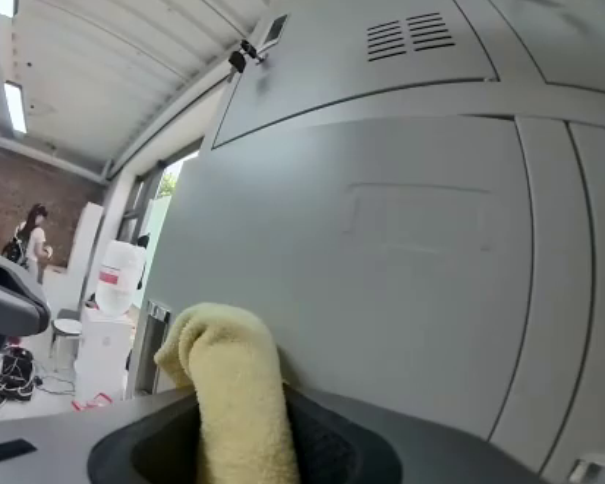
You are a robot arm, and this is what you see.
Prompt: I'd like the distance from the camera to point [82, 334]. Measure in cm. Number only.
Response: 87.6

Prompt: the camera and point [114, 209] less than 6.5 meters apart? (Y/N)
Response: Y

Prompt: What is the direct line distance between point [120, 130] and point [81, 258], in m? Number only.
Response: 2.014

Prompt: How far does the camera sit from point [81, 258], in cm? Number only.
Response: 226.8

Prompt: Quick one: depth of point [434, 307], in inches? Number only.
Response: 3.4

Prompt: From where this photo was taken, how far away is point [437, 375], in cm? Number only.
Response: 7.5

